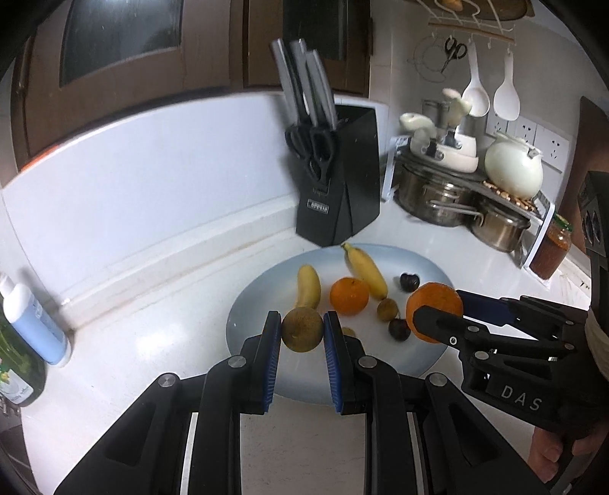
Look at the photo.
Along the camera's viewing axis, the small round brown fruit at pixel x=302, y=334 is 11 cm out.
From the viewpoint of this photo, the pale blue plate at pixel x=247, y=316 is 26 cm away.
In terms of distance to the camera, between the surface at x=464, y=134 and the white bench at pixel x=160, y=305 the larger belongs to the surface at x=464, y=134.
